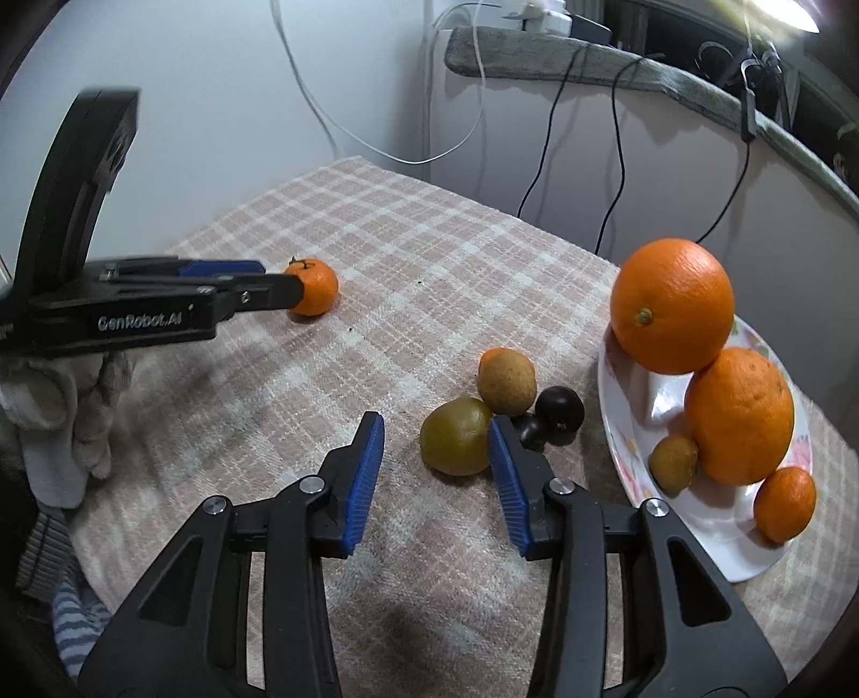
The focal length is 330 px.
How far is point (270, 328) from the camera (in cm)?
19.3
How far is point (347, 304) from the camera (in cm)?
20.8
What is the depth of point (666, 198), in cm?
30.9
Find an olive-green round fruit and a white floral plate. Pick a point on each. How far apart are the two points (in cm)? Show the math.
Olive-green round fruit: at (455, 435), depth ≈ 12.6 cm
White floral plate: at (639, 403), depth ≈ 14.8 cm
Difference in the image plane ≈ 10.1 cm
Depth difference = 14.8 - 12.6 = 2.2 cm
Total distance = √(difference in the image plane² + depth difference²) = √(10.1² + 2.2²) = 10.3 cm
